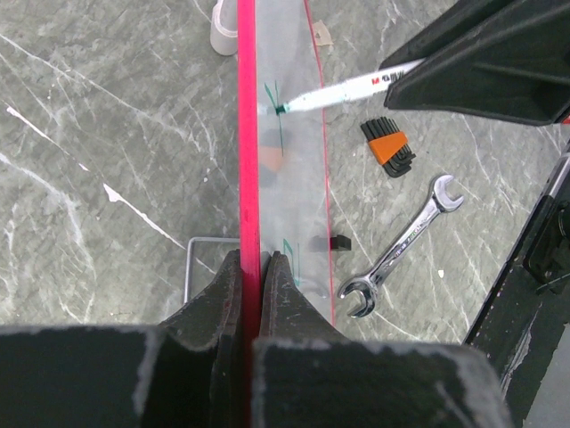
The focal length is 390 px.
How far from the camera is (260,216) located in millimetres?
129

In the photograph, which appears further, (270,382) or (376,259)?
(376,259)

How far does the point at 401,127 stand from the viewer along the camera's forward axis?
48.9 centimetres

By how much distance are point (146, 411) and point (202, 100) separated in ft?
1.357

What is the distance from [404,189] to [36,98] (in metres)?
0.411

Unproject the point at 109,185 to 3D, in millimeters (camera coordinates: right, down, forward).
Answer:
(-171, -28, 371)

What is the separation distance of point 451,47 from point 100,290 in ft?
1.119

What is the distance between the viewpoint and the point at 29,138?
0.355 meters

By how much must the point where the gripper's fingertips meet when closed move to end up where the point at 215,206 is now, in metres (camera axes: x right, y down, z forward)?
(-0.064, -0.026, 0.252)

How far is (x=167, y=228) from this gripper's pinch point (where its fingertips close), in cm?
25.7

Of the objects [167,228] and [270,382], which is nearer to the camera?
[270,382]

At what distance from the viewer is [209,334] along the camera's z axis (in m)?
0.072

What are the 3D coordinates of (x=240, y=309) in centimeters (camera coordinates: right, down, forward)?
(-1.0, 2.2, 8.8)

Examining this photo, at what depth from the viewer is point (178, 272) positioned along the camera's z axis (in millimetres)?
380

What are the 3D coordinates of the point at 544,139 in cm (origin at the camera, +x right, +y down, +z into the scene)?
(38.2, -10.9, 56.8)

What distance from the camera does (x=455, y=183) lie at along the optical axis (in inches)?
19.85

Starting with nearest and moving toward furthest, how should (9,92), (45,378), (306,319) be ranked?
(45,378), (306,319), (9,92)

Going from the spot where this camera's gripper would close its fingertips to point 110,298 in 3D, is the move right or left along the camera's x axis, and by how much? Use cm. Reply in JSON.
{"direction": "left", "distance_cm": 15.5}

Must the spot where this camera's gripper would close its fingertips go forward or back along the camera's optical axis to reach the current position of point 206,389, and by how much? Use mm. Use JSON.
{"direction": "back", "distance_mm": 99}

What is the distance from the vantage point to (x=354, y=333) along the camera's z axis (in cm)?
43.0

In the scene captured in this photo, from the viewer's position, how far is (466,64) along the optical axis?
0.527 feet

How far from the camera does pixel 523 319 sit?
0.502 m

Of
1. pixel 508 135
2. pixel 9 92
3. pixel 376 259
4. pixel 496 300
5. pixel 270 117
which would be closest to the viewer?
pixel 270 117

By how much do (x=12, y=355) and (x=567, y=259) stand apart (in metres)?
0.645

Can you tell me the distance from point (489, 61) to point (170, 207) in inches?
12.10

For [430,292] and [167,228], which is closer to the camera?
[167,228]
